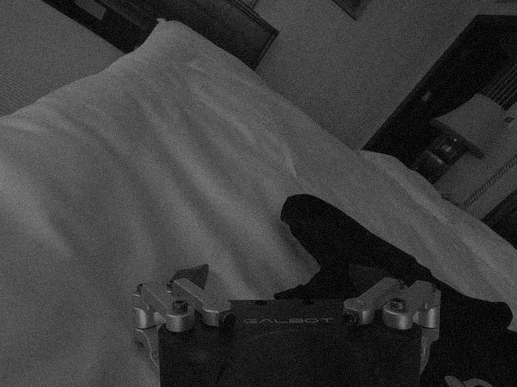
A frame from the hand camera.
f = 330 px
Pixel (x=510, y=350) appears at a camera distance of 45 cm.
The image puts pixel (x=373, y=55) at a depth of 321 cm.
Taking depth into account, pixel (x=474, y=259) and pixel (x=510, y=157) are 168 cm apart.
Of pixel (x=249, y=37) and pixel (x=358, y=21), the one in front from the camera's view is pixel (x=249, y=37).
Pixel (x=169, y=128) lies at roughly 36 cm from the camera.
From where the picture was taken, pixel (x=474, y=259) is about 91 cm away.
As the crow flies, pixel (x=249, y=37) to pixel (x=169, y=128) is 250 cm.
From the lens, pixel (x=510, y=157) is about 214 cm away.
